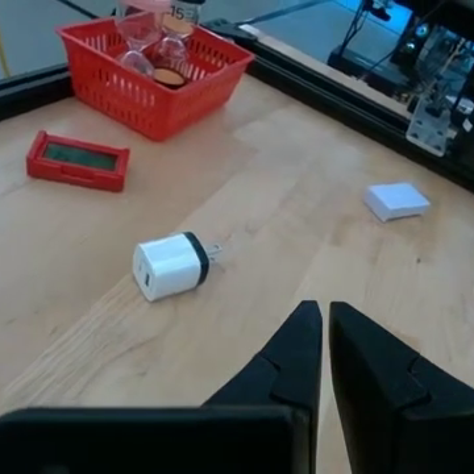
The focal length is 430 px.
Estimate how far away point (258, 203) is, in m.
0.35
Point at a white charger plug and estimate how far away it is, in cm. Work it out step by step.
Location: (171, 263)
Opposite edges: (170, 236), (184, 290)
Size in the image = sqrt((184 - 170)**2 + (290 - 236)**2) = 56 px
Physical size ~ 3.2 cm
Distance from the camera = focal length * physical size / size in the image = 430 * 3.2 / 56 = 24.6 cm
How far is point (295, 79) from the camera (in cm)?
52.6
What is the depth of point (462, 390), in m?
0.06
